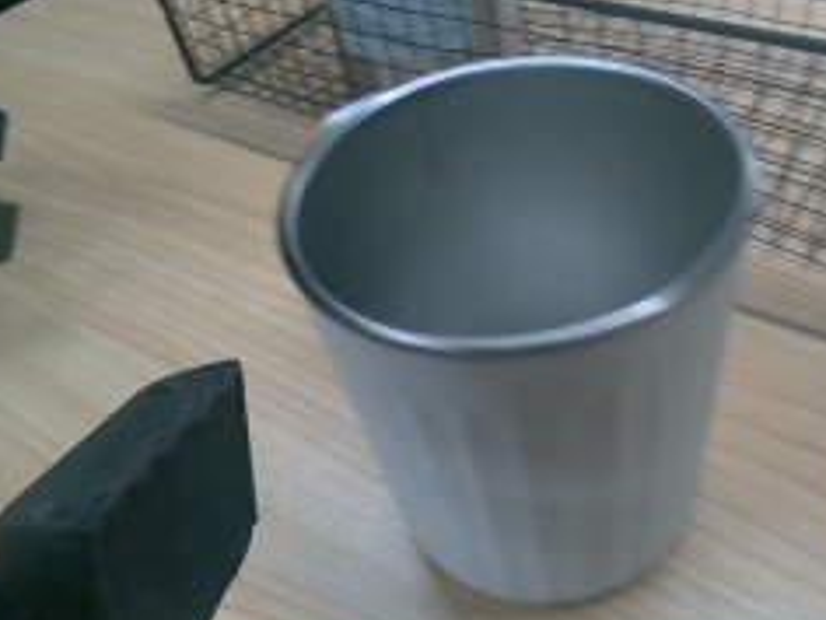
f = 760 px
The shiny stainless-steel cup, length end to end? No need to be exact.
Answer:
12 centimeters
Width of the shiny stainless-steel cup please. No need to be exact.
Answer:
8 centimeters
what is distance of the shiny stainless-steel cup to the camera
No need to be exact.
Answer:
19 centimeters
